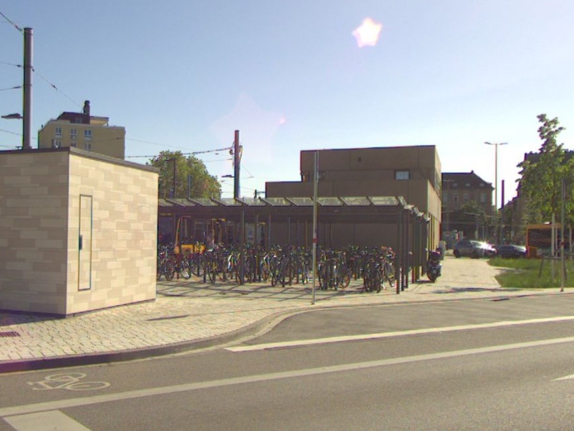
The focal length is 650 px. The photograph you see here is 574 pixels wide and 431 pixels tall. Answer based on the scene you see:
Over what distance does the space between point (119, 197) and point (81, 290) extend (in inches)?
86.2

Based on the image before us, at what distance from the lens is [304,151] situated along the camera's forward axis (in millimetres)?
48735

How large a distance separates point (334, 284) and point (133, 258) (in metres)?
7.50

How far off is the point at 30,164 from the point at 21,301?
2374mm

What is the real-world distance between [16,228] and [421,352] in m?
7.03

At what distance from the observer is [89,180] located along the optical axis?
11741 mm

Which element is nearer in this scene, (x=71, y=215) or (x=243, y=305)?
(x=71, y=215)

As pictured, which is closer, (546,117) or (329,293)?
(329,293)

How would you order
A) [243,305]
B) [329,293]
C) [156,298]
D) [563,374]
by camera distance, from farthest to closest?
[329,293] → [156,298] → [243,305] → [563,374]

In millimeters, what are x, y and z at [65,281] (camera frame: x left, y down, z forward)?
(3848, 1099, 10905)

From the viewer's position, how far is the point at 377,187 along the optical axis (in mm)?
38379

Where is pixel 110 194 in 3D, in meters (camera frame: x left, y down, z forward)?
(3.48, -0.40, 12.52)

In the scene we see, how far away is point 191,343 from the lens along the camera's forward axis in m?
8.82

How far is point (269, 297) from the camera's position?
14.8 metres

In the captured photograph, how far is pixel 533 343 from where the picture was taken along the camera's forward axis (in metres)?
9.77

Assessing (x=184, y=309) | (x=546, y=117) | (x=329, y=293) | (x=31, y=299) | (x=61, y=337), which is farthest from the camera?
(x=546, y=117)

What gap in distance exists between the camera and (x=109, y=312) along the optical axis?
1137 centimetres

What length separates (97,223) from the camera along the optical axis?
1198 cm

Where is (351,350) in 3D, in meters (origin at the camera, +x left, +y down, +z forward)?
(-0.78, 1.68, 8.71)

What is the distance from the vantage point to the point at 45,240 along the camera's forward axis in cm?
1090

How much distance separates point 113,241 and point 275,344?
194 inches

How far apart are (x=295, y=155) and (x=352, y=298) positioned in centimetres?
3437

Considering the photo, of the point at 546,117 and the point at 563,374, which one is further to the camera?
the point at 546,117
